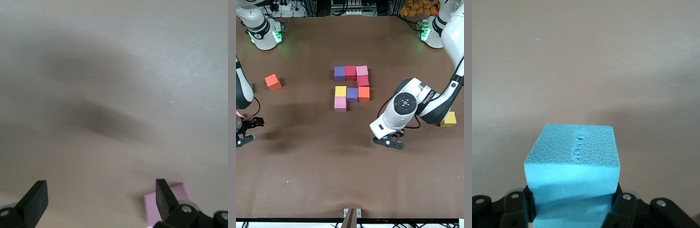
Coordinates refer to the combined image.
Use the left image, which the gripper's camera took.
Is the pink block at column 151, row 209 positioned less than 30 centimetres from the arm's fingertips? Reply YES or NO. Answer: YES
